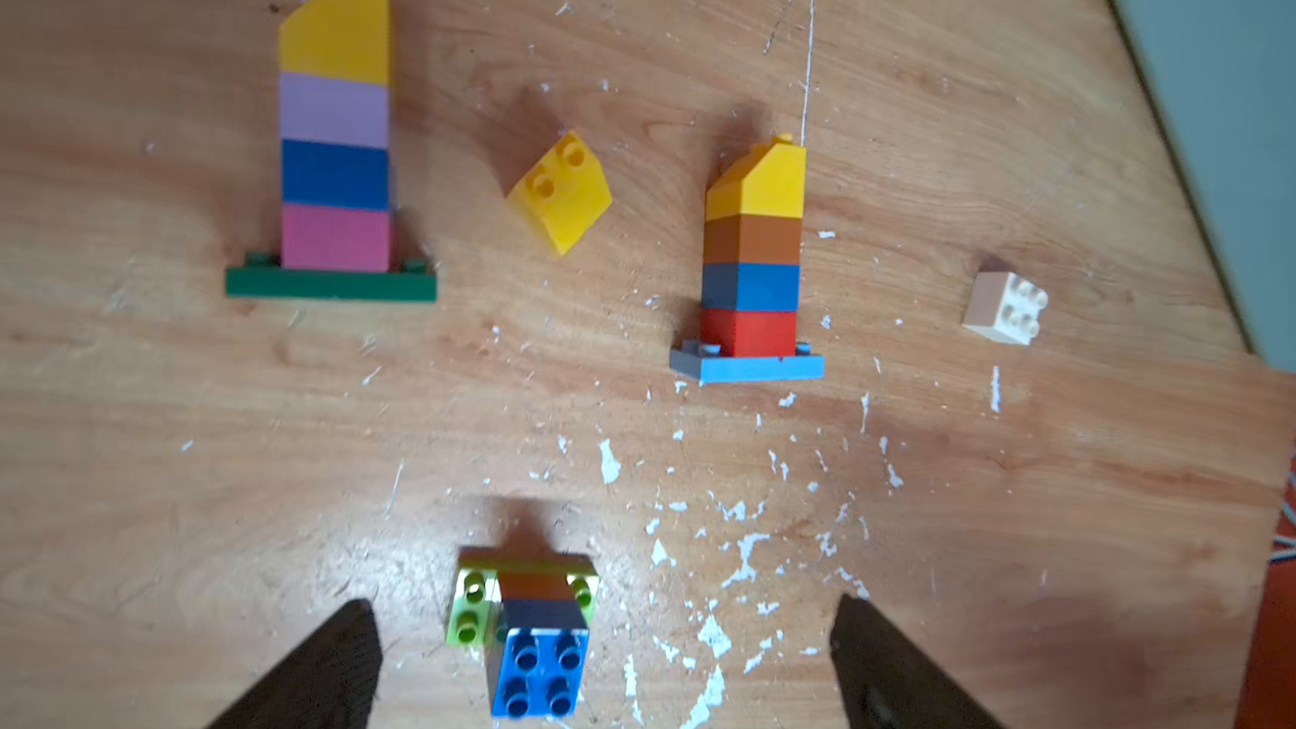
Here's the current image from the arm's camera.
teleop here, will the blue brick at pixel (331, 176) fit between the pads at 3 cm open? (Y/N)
Y
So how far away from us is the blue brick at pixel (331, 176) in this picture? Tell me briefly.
Maybe 16 cm.
